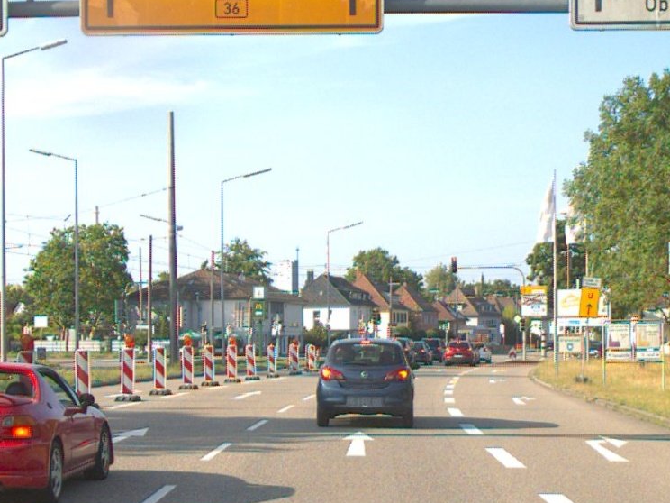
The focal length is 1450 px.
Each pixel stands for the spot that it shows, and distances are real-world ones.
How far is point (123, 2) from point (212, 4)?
1269 millimetres

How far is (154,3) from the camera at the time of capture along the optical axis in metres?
20.5

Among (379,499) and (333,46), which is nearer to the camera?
(379,499)

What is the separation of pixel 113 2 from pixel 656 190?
23302mm

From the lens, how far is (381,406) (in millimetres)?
24003

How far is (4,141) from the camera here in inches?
1522

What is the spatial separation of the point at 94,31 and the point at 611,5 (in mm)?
7175

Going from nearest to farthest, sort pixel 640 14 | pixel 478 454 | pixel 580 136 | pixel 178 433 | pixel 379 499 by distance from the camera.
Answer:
pixel 379 499 → pixel 478 454 → pixel 640 14 → pixel 178 433 → pixel 580 136

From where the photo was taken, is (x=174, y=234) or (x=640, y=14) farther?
(x=174, y=234)

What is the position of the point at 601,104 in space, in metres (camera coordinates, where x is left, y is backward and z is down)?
(-7.80, -42.78, -4.11)

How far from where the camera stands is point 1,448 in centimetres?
1181

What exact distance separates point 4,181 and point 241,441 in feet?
64.6

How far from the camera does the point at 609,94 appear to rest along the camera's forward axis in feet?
140

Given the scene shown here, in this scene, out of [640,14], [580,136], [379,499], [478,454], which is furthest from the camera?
[580,136]

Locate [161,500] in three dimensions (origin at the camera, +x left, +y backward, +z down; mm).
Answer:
(1612, -13460, 2205)

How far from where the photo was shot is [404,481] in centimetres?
1533

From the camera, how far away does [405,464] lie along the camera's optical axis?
17.3 m

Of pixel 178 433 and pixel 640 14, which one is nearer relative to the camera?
pixel 640 14

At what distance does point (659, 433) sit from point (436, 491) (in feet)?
33.4

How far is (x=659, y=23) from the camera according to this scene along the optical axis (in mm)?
20270

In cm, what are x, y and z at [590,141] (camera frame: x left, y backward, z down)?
(-899, -5128, -370)

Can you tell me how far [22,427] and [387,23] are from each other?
34.0 feet

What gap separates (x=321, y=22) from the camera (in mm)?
20358
